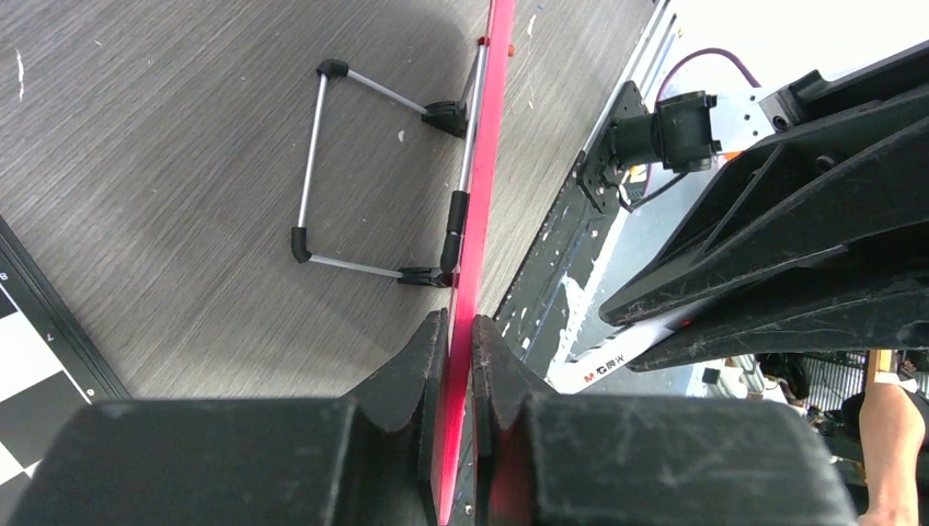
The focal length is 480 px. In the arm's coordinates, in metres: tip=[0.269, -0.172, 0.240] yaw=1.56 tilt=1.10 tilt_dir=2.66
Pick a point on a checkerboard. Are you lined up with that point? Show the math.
Checkerboard: at (56, 375)
Going straight down, the gripper lands at: (239, 303)
Error right in the picture: about -0.094 m
Error up in the picture: about -0.033 m
Picture right, in the arm's axes = (cos(yaw), sin(yaw)) = (cos(1.56), sin(1.56)) = (0.011, 1.000)
Picture up, in the arm's axes = (-sin(yaw), cos(yaw)) = (-1.000, 0.011)
Move = error right * picture right + error up * picture up = -0.094 * (0.011, 1.000) + (-0.033) * (-1.000, 0.011) = (0.032, -0.094) m
New position = tip + move = (0.269, -0.172) + (0.032, -0.094) = (0.301, -0.266) m
Length of the move = sqrt(0.032^2 + (-0.094)^2) = 0.099 m
Lined up (within 0.02 m)? 0.099 >= 0.02, so no
